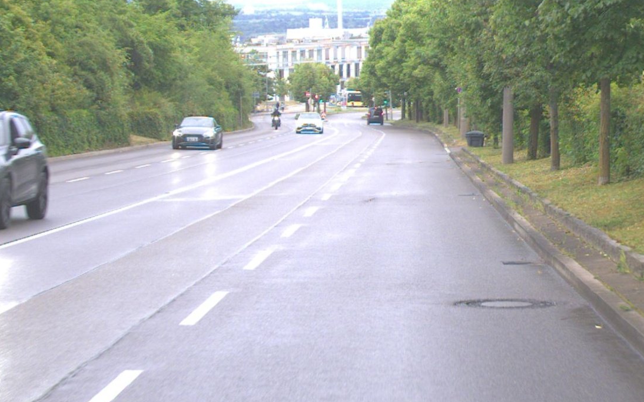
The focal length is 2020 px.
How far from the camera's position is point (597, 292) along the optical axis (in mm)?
18411

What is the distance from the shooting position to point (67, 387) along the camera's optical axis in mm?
11907

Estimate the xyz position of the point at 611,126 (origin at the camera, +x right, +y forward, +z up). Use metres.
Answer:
(5.70, 39.46, 1.46)

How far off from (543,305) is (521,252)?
728cm

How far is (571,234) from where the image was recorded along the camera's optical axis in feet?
83.4

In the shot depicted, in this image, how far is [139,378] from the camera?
12191mm

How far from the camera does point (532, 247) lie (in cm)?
2532

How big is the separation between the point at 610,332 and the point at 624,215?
1063cm

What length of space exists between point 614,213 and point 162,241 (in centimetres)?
582

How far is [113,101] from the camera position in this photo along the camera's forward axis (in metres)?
78.1

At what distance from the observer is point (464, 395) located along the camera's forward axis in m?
11.6

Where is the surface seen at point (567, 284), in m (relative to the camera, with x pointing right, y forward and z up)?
(2.42, 19.82, -0.82)

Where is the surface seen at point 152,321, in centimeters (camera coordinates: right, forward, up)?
(-133, 1584, -93)

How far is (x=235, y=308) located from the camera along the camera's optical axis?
1717cm

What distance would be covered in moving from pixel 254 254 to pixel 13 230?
16.9ft

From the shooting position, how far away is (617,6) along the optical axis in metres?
21.3

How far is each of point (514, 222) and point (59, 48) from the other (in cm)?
3837
